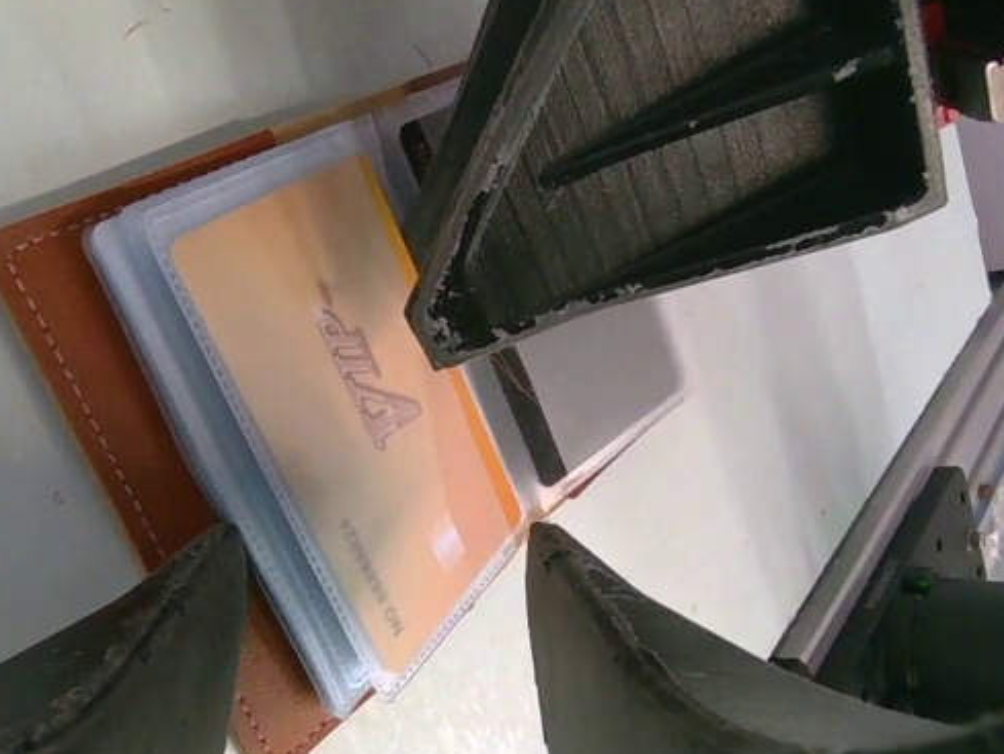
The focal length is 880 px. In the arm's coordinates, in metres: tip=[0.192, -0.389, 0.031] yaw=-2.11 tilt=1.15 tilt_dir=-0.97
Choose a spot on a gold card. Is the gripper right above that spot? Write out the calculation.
Gold card: pixel (294, 270)
Spot straight below the gripper: (335, 542)
Offset right in the image: about -0.010 m
Offset up in the image: about 0.049 m
Image right, in the arm's axes = (cos(yaw), sin(yaw)) = (cos(-2.11), sin(-2.11)) = (-0.513, -0.858)
Image up, in the arm's axes = (-sin(yaw), cos(yaw)) = (0.858, -0.513)
Move = offset right * image right + offset up * image up = -0.010 * (-0.513, -0.858) + 0.049 * (0.858, -0.513) = (0.047, -0.017) m
New position = tip + move = (0.192, -0.389) + (0.047, -0.017) = (0.239, -0.406) m
Length of the move = sqrt(0.047^2 + (-0.017)^2) = 0.050 m
Lined up (within 0.02 m)? 0.050 >= 0.02, so no
